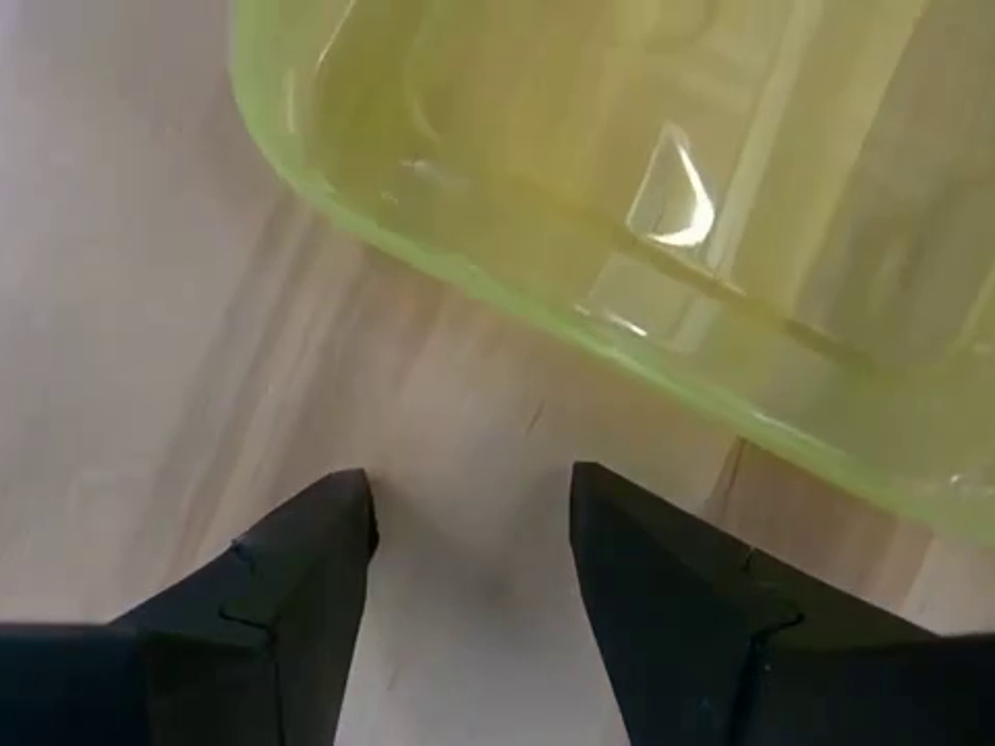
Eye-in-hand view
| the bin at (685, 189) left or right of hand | right |
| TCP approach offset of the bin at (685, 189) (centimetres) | 1.4 |
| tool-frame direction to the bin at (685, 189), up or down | up |
